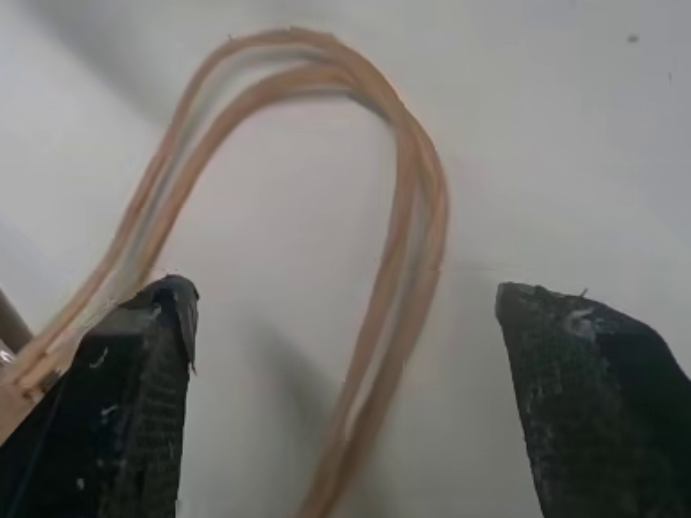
From where the camera sits, does the spot at (110,497) lie nearer than the handles near (407,169)? Return JSON.
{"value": true}
please estimate depth for the spot at (90,228)
Use cm. Return JSON.
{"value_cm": 16.7}
Where along the depth axis is the spot at (620,42), counting from the camera in cm? Return JSON.
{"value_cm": 12.1}
I need to know which is nearer the camera, the spot at (267,461) or the spot at (591,472). Return JSON.
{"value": "spot at (591,472)"}
From the camera, how far is the spot at (167,405) in cm? Return JSON.
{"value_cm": 8.1}
Looking at this photo, what's the depth of the spot at (323,438) in cm? Return JSON.
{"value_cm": 12.3}
